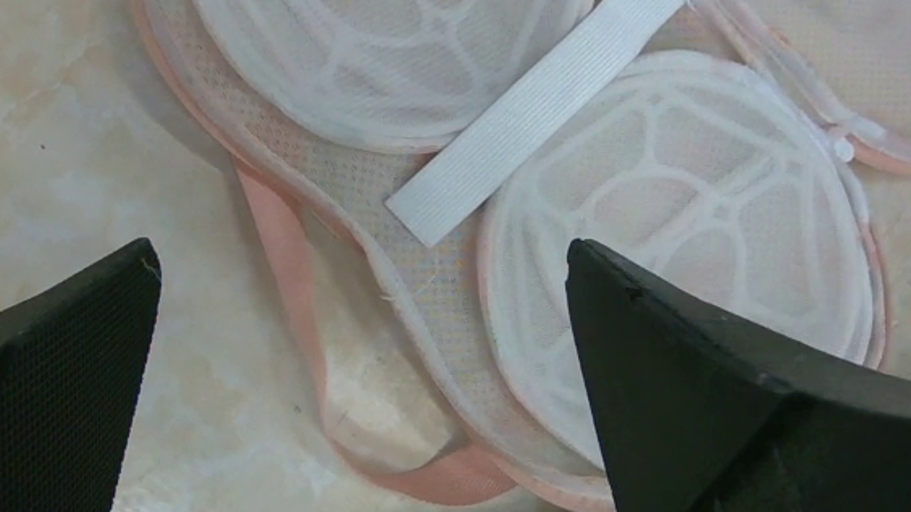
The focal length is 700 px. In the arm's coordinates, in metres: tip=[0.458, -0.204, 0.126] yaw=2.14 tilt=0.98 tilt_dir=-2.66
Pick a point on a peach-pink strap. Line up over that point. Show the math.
Peach-pink strap: at (459, 478)
Going straight down, the gripper lands at: (328, 252)
Gap right in the image ≈ 0.046 m
Gap up in the image ≈ -0.080 m
Image right, in the arm's axes = (cos(yaw), sin(yaw)) = (cos(2.14), sin(2.14)) = (-0.539, 0.842)
Image up, in the arm's axes = (-sin(yaw), cos(yaw)) = (-0.842, -0.539)
Move = gap right * image right + gap up * image up = 0.046 * (-0.539, 0.842) + (-0.080) * (-0.842, -0.539) = (0.043, 0.082) m
Target = tip + move = (0.458, -0.204) + (0.043, 0.082) = (0.501, -0.122) m
Distance to move = sqrt(0.043^2 + 0.082^2) = 0.093 m
Lined up to begin with (within 0.02 m)? 0.093 >= 0.02, so no
